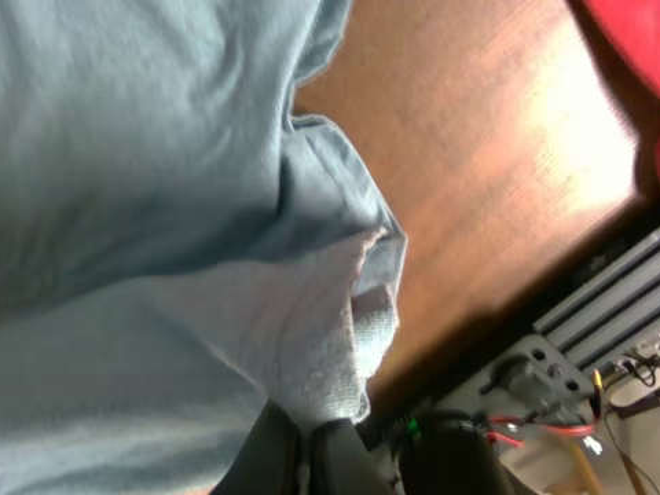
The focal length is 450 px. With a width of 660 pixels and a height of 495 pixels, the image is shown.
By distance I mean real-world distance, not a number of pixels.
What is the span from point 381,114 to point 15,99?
192 mm

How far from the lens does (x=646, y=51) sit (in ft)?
0.72

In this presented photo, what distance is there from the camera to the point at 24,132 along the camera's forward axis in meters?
0.23

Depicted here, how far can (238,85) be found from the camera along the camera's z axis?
0.745 ft

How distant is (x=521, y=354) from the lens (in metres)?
0.27

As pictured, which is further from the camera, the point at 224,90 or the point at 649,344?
the point at 649,344

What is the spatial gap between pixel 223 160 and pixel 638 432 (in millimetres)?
1616

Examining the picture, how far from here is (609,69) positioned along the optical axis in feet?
0.78

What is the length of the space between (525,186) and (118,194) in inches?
9.15

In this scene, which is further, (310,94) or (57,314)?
(57,314)

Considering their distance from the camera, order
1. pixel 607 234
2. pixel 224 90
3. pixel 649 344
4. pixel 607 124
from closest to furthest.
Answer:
pixel 224 90 → pixel 607 124 → pixel 607 234 → pixel 649 344

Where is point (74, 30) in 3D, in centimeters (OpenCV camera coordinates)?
(-12.7, -10.8, 21.2)

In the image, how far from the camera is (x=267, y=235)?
0.845 feet

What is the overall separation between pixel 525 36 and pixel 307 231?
0.15 metres

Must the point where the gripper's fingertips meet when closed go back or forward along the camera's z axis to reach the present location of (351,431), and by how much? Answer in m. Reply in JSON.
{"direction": "back", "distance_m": 0.022}

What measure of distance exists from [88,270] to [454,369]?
24.2cm

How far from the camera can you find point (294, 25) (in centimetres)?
21.5

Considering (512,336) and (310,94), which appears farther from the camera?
(512,336)

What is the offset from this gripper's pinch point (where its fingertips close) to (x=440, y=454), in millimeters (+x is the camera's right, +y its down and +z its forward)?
(73, 91, 181)

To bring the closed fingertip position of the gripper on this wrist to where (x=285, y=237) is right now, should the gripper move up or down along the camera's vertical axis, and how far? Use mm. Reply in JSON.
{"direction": "up", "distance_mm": 40}

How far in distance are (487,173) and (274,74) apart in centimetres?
12.9

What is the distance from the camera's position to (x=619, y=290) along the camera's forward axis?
27.2 cm

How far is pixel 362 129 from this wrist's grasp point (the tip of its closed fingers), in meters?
0.18

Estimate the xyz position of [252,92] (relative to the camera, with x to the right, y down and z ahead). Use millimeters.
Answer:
(-40, -80, 228)

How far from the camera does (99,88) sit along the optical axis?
0.731 feet

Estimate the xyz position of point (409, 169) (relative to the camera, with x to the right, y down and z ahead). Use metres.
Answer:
(0.044, -0.044, 0.253)

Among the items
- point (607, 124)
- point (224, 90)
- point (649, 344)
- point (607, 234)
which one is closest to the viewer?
point (224, 90)
